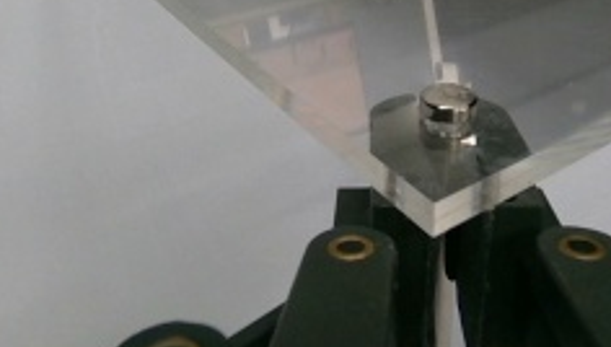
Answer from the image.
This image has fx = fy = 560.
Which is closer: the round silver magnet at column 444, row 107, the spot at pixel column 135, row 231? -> round silver magnet at column 444, row 107
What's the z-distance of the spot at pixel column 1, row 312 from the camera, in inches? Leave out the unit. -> 5.4
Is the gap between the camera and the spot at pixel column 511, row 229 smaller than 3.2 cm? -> no
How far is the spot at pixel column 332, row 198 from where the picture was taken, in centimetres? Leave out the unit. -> 16.2
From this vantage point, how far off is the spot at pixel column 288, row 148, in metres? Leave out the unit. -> 0.172
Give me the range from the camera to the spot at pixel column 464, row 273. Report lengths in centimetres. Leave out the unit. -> 8.2
